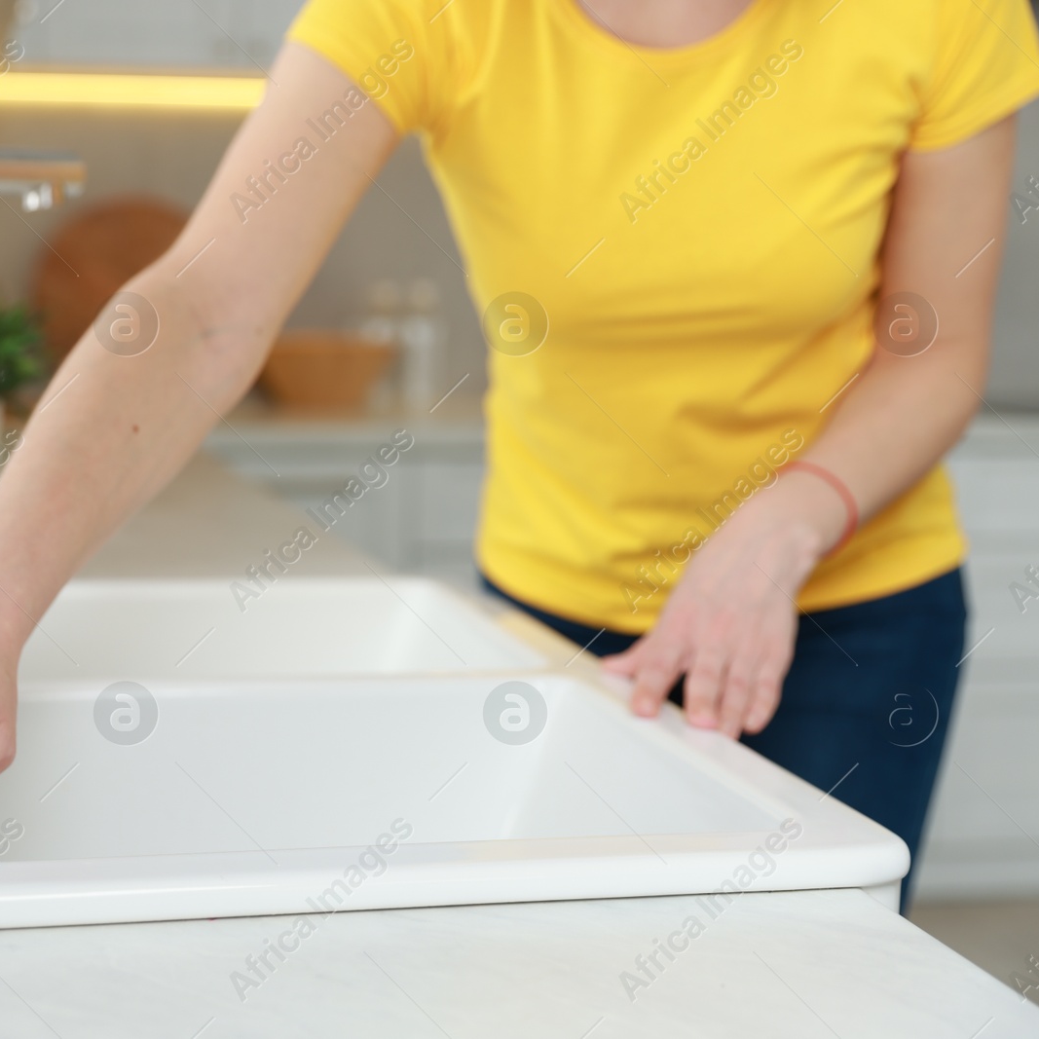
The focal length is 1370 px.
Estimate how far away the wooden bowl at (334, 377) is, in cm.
283.0
